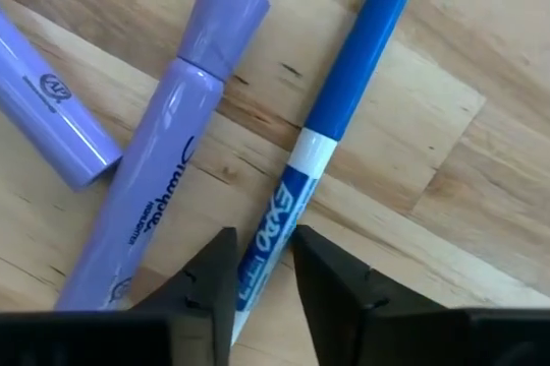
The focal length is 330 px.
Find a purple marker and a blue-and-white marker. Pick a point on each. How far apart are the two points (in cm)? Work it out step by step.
Purple marker: pixel (225, 19), depth ~ 7.6 cm
Blue-and-white marker: pixel (343, 89), depth ~ 8.6 cm
Gap in the image plane ~ 3.3 cm
Depth gap = 8.6 - 7.6 = 1.0 cm
Distance = sqrt(gap in the image plane**2 + depth gap**2) = sqrt(3.3**2 + 1.0**2) = 3.4 cm
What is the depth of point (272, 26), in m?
0.09
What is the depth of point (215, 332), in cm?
6.2
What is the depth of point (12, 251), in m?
0.11
